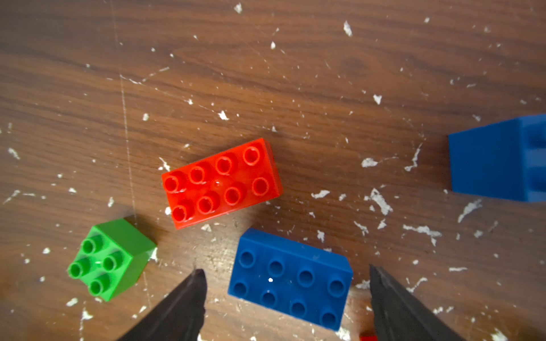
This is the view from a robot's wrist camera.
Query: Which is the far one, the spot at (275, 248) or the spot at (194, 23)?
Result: The spot at (194, 23)
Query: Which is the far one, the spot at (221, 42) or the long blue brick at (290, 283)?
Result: The spot at (221, 42)
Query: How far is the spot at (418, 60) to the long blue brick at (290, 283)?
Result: 138 mm
